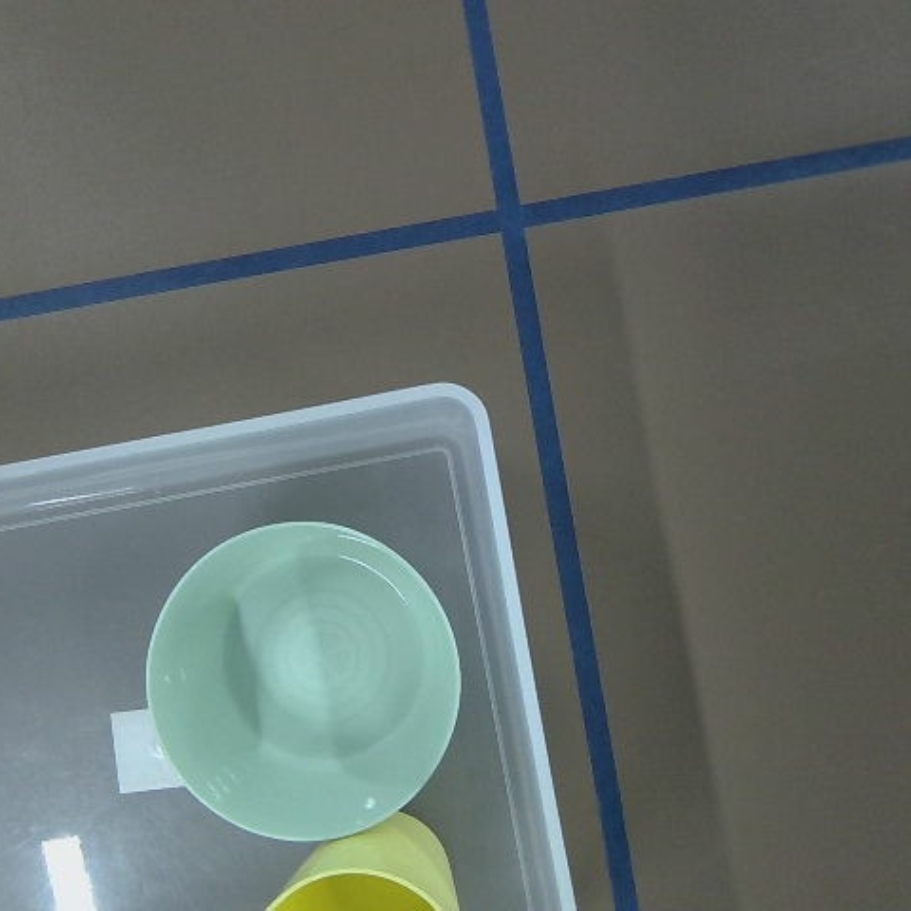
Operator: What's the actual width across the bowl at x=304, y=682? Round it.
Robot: Around 12 cm, I'd say.
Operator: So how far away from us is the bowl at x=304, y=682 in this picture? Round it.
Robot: Its depth is about 38 cm.
